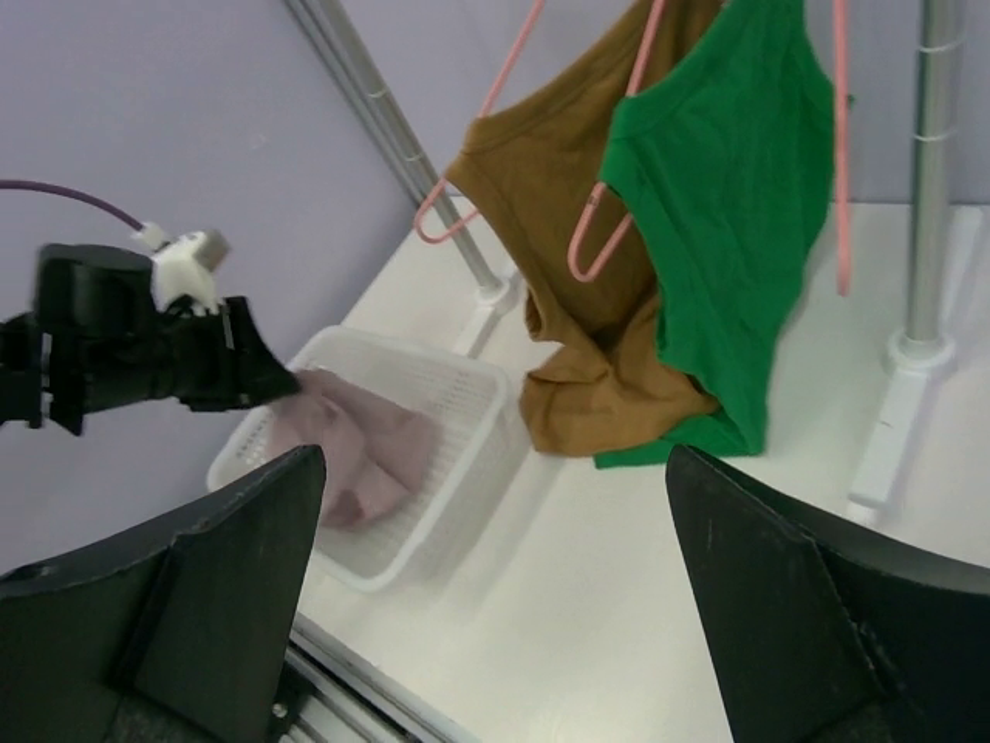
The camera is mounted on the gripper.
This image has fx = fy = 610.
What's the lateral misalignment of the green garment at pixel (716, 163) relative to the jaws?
6.5 in to the right.

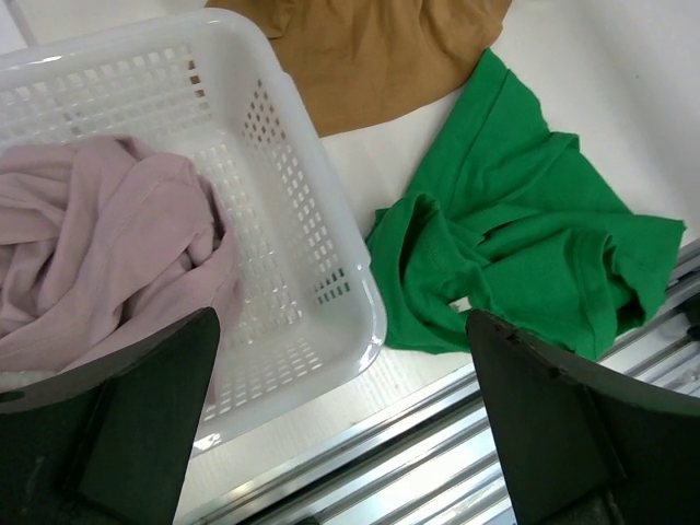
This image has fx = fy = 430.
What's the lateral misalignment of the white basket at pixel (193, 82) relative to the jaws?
4.7 in to the left.

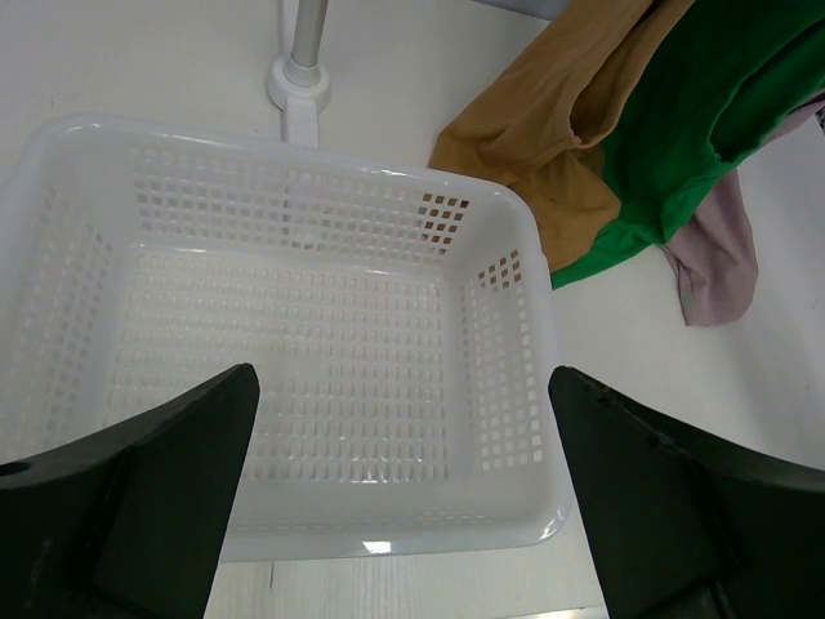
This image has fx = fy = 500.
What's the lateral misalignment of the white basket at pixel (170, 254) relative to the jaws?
7.8 in to the left.

